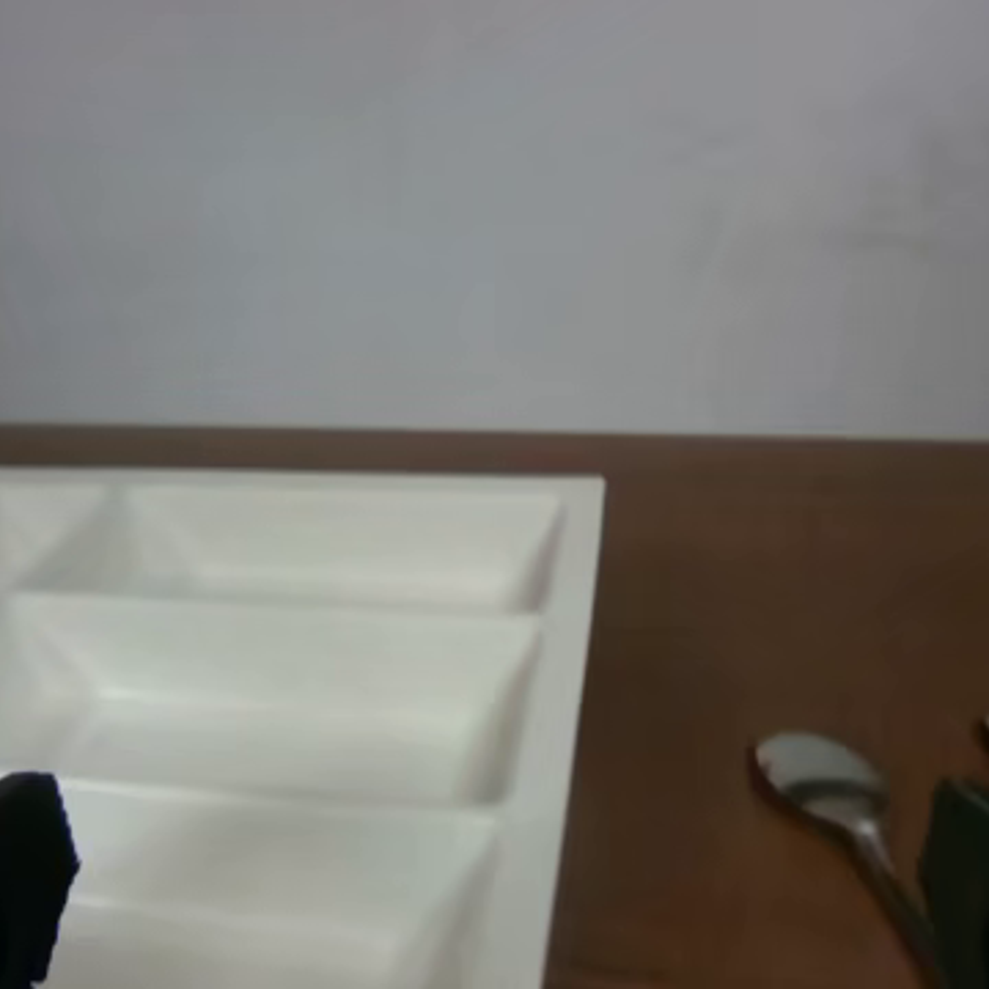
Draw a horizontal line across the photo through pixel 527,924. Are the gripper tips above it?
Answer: Yes.
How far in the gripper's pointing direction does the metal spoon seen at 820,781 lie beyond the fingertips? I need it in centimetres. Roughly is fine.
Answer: It's 18 centimetres.
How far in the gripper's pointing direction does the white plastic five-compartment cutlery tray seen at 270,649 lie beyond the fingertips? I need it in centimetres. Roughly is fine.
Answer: It's 25 centimetres.
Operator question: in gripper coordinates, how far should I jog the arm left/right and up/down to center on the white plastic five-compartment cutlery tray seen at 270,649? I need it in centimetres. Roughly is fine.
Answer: It's 9 centimetres left and 15 centimetres down.
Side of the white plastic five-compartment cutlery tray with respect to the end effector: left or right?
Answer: Pretty sure it's left.
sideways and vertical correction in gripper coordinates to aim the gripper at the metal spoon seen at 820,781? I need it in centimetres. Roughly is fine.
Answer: Go 12 centimetres right and 16 centimetres down.
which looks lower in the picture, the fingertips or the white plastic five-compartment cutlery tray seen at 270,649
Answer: In the picture, the fingertips appear lower than the white plastic five-compartment cutlery tray seen at 270,649.
